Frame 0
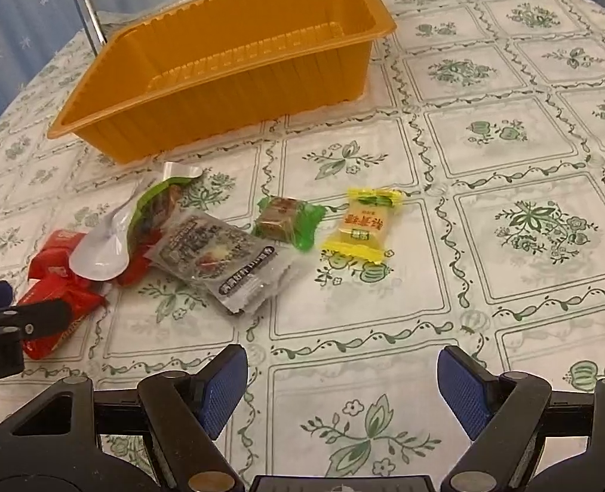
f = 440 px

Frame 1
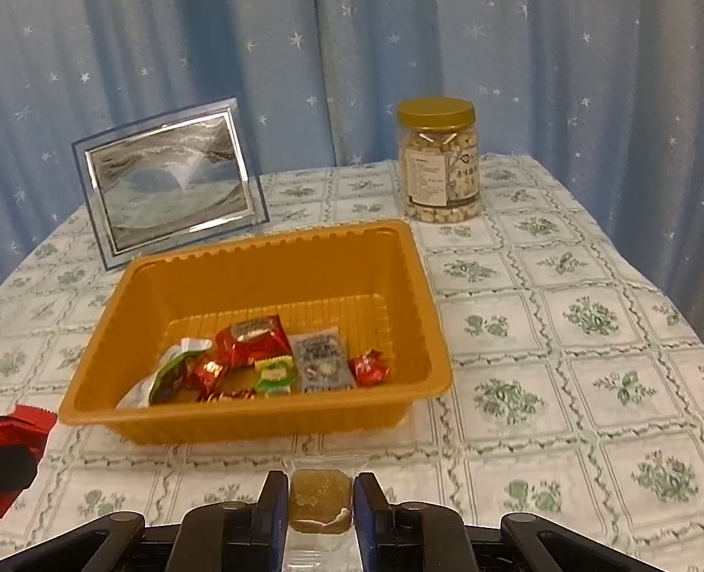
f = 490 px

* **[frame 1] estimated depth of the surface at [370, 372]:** 36.4 cm
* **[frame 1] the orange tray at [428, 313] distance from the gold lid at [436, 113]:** 28.9 cm
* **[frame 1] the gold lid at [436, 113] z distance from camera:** 52.9 cm
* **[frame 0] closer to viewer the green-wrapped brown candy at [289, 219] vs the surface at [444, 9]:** the green-wrapped brown candy at [289, 219]
